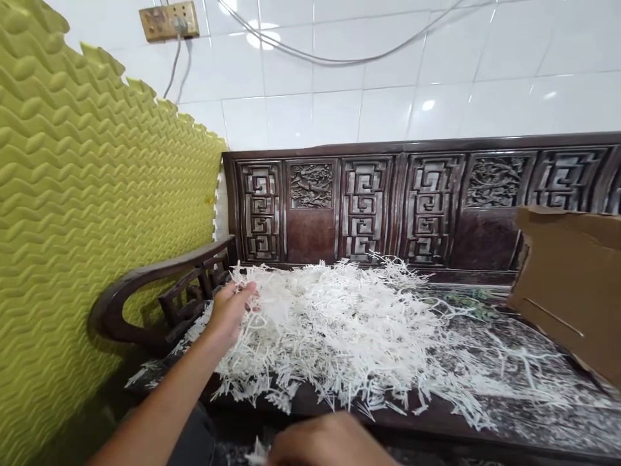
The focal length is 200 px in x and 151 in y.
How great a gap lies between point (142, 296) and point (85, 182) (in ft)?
1.34

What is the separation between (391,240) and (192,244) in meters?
0.71

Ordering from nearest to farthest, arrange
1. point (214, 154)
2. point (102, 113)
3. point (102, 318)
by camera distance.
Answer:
point (102, 113), point (102, 318), point (214, 154)

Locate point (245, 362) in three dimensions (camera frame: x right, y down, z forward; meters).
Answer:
(-0.130, 0.343, 0.388)

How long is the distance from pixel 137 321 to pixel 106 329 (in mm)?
206

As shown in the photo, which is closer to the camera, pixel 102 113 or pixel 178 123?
pixel 102 113

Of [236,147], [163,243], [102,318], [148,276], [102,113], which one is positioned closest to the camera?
[102,113]

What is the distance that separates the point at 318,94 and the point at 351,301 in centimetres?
82.5

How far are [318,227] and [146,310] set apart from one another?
60.9 cm

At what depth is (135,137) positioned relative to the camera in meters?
0.29

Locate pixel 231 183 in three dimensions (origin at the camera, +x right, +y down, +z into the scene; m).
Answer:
(-0.300, -0.250, 0.746)

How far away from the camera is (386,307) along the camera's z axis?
0.52m

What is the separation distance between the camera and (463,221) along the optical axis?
29.35 inches

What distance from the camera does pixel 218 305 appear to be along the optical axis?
30.1cm

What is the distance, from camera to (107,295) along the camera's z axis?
31.6 cm

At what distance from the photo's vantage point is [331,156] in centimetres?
70.4

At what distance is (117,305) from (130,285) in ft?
0.15

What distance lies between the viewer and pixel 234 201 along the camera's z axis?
763mm

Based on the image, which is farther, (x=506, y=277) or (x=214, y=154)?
(x=506, y=277)

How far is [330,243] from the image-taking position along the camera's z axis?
0.76m

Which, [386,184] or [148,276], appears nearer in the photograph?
[148,276]

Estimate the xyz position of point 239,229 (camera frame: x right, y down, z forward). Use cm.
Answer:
(-28.2, -1.7, 78.4)

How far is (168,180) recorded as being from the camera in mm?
431
